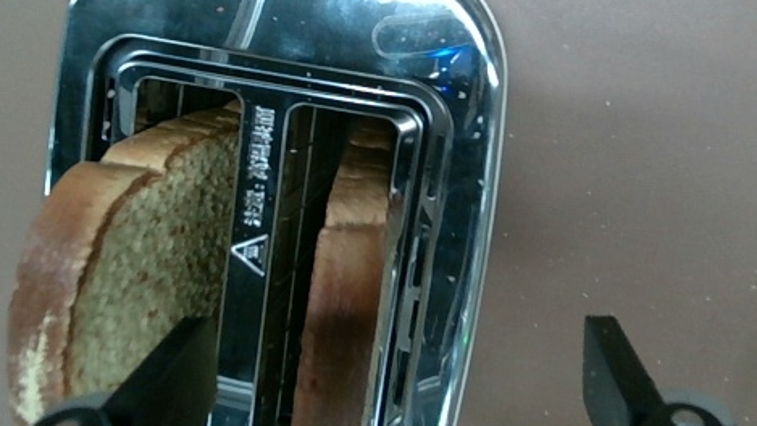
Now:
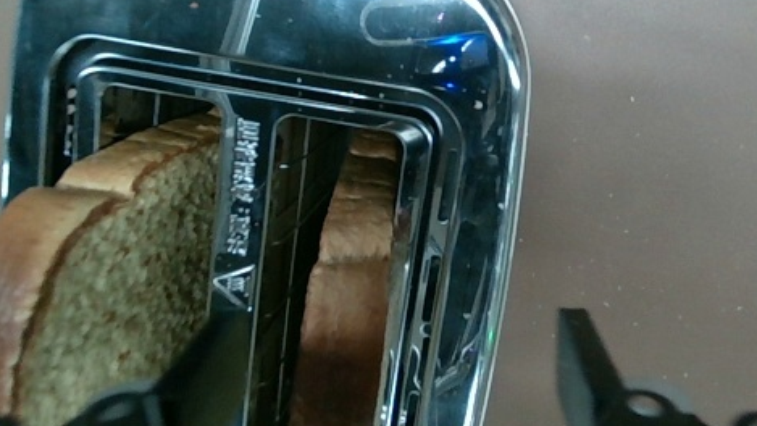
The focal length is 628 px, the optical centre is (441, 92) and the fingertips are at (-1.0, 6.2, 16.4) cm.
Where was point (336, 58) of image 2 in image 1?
[341, 55]
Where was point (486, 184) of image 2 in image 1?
[468, 163]
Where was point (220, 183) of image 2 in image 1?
[238, 163]
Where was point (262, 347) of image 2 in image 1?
[271, 313]
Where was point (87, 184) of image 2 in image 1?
[127, 161]
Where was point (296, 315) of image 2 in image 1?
[301, 286]
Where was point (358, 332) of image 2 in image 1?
[359, 281]
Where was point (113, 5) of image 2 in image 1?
[151, 9]
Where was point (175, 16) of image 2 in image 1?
[204, 19]
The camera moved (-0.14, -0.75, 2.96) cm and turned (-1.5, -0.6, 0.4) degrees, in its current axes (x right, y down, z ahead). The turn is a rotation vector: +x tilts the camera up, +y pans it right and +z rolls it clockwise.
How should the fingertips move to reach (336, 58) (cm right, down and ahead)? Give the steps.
In image 1: (341, 55)
Lens distortion: small
Without the rotation = (341, 55) rotated by (1.5, 0.6, -0.4) degrees = (347, 39)
Disparity in y = 39 - 58 = -19 px
Pixels from centre = 39 - 92 = -53 px
Depth = (focal length * move down - pixels from centre * move ahead) / disparity = (628 * (-0.75) - (-53) * 2.96) / (-19) = (-471 - (-156.88)) / (-19) = -314.12 / (-19) = 16.5 cm
Right of the camera = (x - centre x) * depth / focal length = (336 - 441) * 16.5 / 628 = -2.8 cm
Down from the camera = (y - centre y) * depth / focal length = (58 - 92) * 16.5 / 628 = -0.9 cm
Offset = (right, down, depth) - fingertips = (-2.8, -0.9, 16.5) - (-1.0, 6.2, 16.4) = (-1.8, -7.1, 0.1) cm
Would closing now pinch that exact spot? no
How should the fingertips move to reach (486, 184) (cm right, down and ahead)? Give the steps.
In image 1: (468, 163)
Lens distortion: small
Without the rotation = (468, 163) rotated by (1.5, 0.6, -0.4) degrees = (475, 146)
Disparity in y = 146 - 184 = -38 px
Pixels from centre = 146 - 92 = 54 px
Depth = (focal length * move down - pixels from centre * move ahead) / disparity = (628 * (-0.75) - 54 * 2.96) / (-38) = (-471 - 159.84) / (-38) = -630.84 / (-38) = 16.6 cm
Right of the camera = (x - centre x) * depth / focal length = (486 - 441) * 16.6 / 628 = 1.2 cm
Down from the camera = (y - centre y) * depth / focal length = (184 - 92) * 16.6 / 628 = 2.4 cm
Offset = (right, down, depth) - fingertips = (1.2, 2.4, 16.6) - (-1.0, 6.2, 16.4) = (2.2, -3.8, 0.2) cm
Would closing now pinch that exact spot? no
